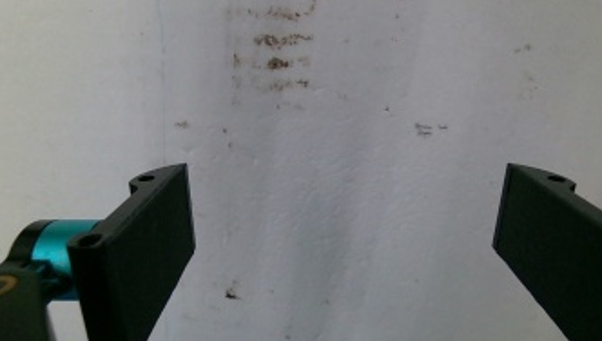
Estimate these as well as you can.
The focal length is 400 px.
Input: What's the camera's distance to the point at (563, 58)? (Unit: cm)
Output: 18.2
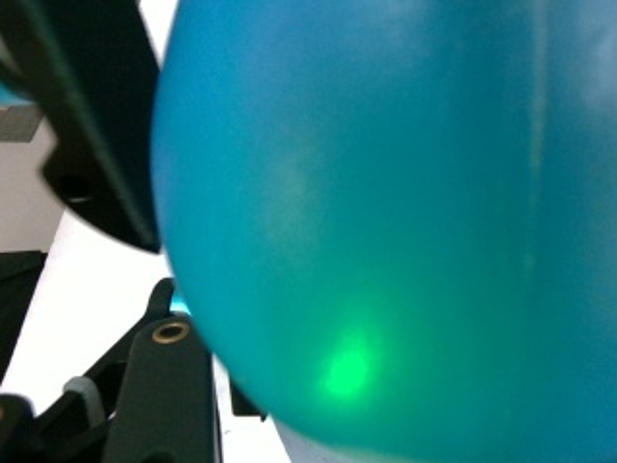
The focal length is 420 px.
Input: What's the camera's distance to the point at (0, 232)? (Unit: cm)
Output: 101.5
